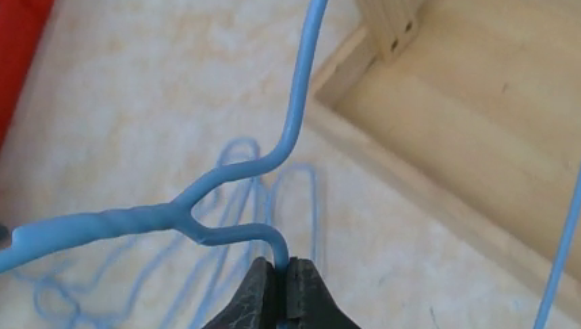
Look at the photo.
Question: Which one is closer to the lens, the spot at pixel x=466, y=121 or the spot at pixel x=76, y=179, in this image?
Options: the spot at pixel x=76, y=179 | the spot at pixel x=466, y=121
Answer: the spot at pixel x=466, y=121

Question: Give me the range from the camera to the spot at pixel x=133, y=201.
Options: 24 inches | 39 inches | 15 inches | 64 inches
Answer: 24 inches

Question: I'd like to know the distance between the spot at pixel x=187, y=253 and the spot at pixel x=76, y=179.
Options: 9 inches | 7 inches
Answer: 7 inches

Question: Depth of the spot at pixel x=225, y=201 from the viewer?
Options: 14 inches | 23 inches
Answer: 23 inches

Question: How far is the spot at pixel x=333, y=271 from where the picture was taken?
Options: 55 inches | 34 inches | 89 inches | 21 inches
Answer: 21 inches

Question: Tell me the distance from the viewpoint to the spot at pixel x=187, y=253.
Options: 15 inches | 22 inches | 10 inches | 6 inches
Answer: 22 inches

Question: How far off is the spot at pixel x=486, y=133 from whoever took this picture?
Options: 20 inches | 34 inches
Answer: 20 inches

